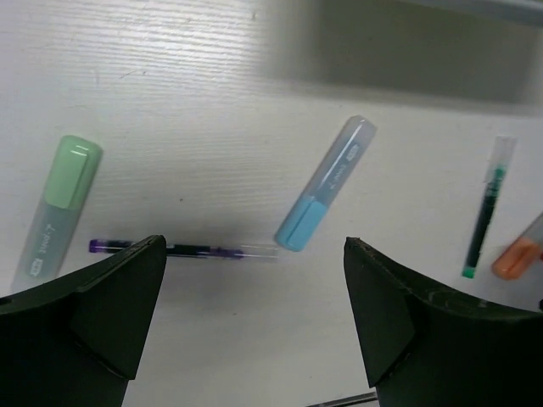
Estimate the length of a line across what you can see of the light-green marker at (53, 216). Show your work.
Actual size ≈ 2.8 cm
Edges: (36, 211), (77, 225)
Size in pixels = sqrt((77 - 36)^2 + (225 - 211)^2) = 43 px
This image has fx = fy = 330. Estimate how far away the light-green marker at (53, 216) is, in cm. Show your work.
Distance = focal length * actual size / size in pixels = 330 * 2.8 / 43 = 21.5 cm
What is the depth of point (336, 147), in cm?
26.0
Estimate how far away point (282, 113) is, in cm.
24.7
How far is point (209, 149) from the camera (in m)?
0.241
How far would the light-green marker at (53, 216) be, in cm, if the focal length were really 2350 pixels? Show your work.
Distance = focal length * actual size / size in pixels = 2350 * 2.8 / 43 = 153.0 cm
